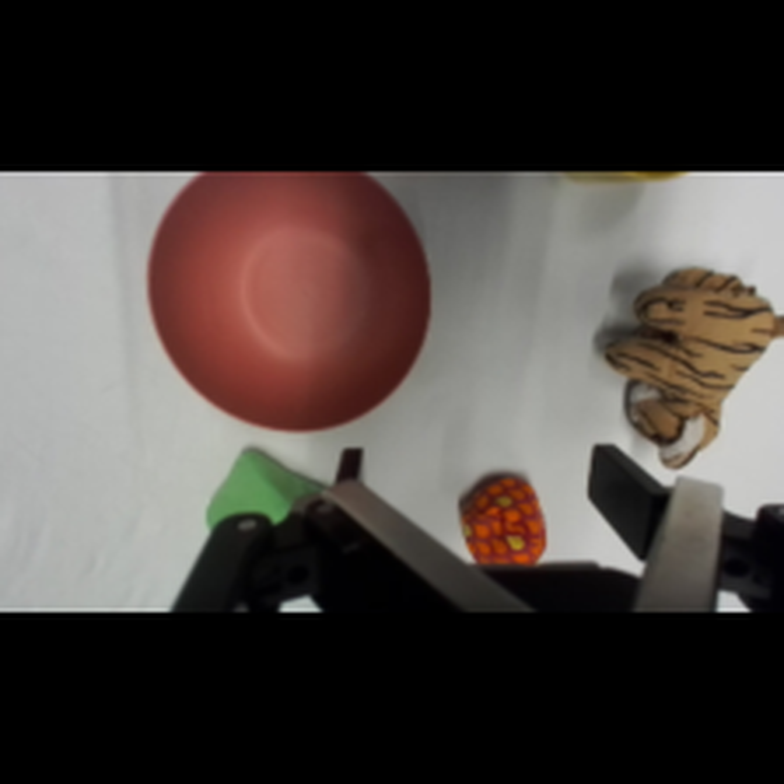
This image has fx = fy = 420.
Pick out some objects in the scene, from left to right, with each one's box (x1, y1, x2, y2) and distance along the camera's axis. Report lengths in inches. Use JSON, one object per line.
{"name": "red bowl", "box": [150, 172, 430, 430], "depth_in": 12.4}
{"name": "green block", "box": [206, 452, 326, 528], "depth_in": 12.9}
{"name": "orange patterned toy", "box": [462, 476, 546, 567], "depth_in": 12.7}
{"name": "tiger plush toy", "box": [606, 270, 784, 469], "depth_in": 10.8}

